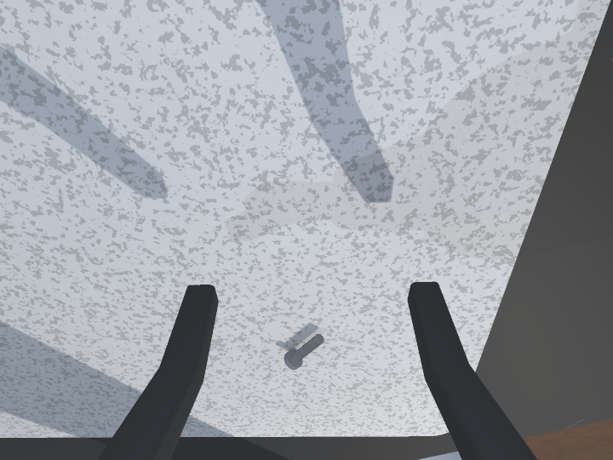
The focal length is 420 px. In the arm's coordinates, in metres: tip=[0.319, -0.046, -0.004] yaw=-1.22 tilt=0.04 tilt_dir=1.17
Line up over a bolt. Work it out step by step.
Bolt: pixel (297, 355)
Going straight down, the gripper lands at: (313, 239)
Gap right in the picture ~ -0.009 m
Gap up in the picture ~ -0.071 m
Picture right, in the arm's axes = (cos(yaw), sin(yaw)) = (cos(-1.22), sin(-1.22)) = (0.344, -0.939)
Picture up, in the arm's axes = (-sin(yaw), cos(yaw)) = (0.939, 0.344)
Move = gap right * picture right + gap up * picture up = -0.009 * (0.344, -0.939) + (-0.071) * (0.939, 0.344) = (-0.070, -0.016) m
Target = tip + move = (0.319, -0.046) + (-0.070, -0.016) = (0.249, -0.062) m
Length of the move = sqrt((-0.070)**2 + (-0.016)**2) = 0.072 m
Lined up before moving (within 0.02 m)? 0.072 >= 0.02, so no
